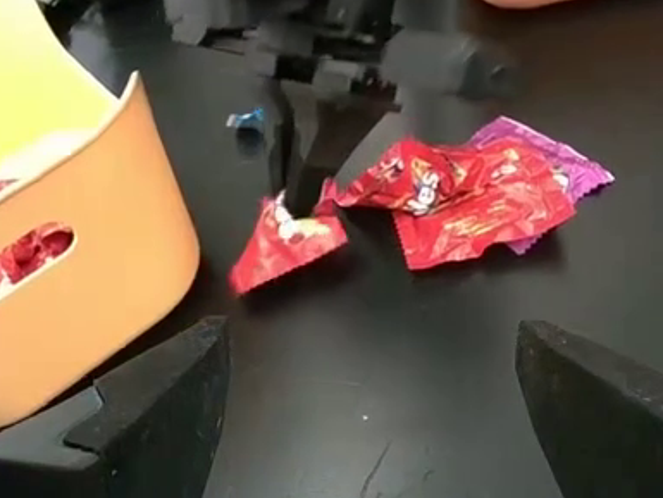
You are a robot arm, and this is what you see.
Compared with the fingertips, the overlapping magenta packet at (577, 169) sits off to the side by 124 millimetres to the right.
For the fingers to line up with the shiny red packet at (293, 242), the hand should shift 26 millimetres to the left.
Along the gripper's pointing direction, the shiny red packet at (293, 242) lies ahead of the fingertips by 170 millimetres.
In the gripper's forward direction, the gap from the tips to the overlapping magenta packet at (577, 169) measures 197 millimetres.
